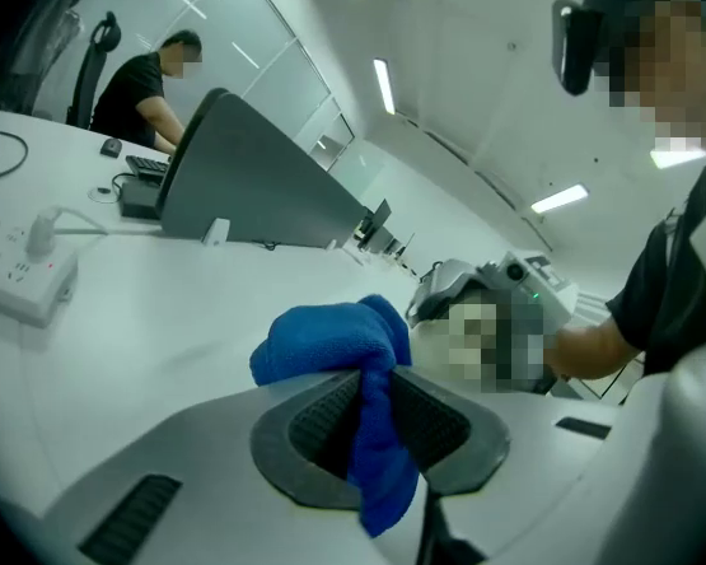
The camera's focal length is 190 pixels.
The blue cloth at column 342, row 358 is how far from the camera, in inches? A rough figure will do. 4
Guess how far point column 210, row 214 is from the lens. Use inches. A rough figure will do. 12
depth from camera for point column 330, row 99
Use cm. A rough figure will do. 240
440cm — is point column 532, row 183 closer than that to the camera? yes
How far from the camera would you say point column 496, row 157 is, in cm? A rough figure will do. 254
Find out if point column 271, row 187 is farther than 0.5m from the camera no
